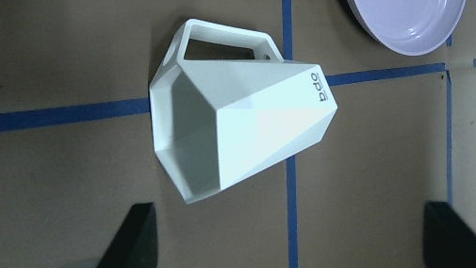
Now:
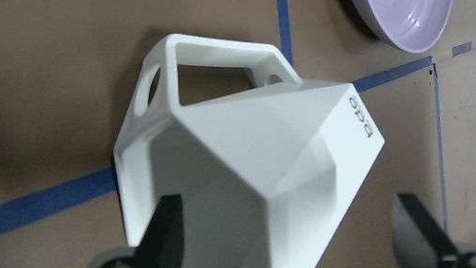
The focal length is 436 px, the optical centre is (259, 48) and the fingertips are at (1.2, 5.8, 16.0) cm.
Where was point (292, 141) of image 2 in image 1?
[249, 87]
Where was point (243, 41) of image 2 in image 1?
[248, 29]
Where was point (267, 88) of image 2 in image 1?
[254, 60]
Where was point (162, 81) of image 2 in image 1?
[178, 45]
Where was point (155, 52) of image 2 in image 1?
[181, 30]
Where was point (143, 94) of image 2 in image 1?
[170, 54]
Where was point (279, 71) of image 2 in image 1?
[269, 52]
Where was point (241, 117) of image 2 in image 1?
[221, 70]
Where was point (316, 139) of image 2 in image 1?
[269, 89]
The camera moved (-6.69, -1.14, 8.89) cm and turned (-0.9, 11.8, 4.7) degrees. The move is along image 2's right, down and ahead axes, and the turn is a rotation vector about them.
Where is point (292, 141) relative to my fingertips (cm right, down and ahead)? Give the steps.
Match in image 1: (249, 87)
Lens distortion: small
With the camera's turn undone = (249, 87) rotated by (0.9, -11.8, -4.7) degrees = (161, 85)
Disparity in x = 161 - 292 = -131 px
Pixels from centre = 161 - 259 = -98 px
Depth = (focal length × move right - pixels from centre × move ahead) / disparity = (436 × (-6.69) - (-98) × 8.89) / (-131) = (-2916.84 - (-871.22)) / (-131) = -2045.62 / (-131) = 15.6 cm
Right of the camera = (x - centre x) × depth / focal length = (292 - 259) × 15.6 / 436 = 1.2 cm
Down from the camera = (y - centre y) × depth / focal length = (141 - 48) × 15.6 / 436 = 3.3 cm
From the fingertips = (right, down, depth) - fingertips = (1.2, 3.3, 15.6) - (1.2, 5.8, 16.0) = (0.0, -2.5, -0.4) cm
Between the fingers? no
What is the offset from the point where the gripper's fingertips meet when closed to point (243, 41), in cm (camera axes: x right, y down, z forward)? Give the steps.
Match in image 1: (248, 29)
Lens distortion: small
With the camera's turn undone = (248, 29) rotated by (0.9, -11.8, -4.7) degrees = (155, 26)
Disparity in x = 155 - 243 = -88 px
Pixels from centre = 155 - 259 = -104 px
Depth = (focal length × move right - pixels from centre × move ahead) / disparity = (436 × (-6.69) - (-104) × 8.89) / (-88) = (-2916.84 - (-924.56)) / (-88) = -1992.28 / (-88) = 22.6 cm
Right of the camera = (x - centre x) × depth / focal length = (243 - 259) × 22.6 / 436 = -0.8 cm
Down from the camera = (y - centre y) × depth / focal length = (41 - 48) × 22.6 / 436 = -0.4 cm
From the fingertips = (right, down, depth) - fingertips = (-0.8, -0.4, 22.6) - (1.2, 5.8, 16.0) = (-2.0, -6.2, 6.6) cm
Between the fingers? no
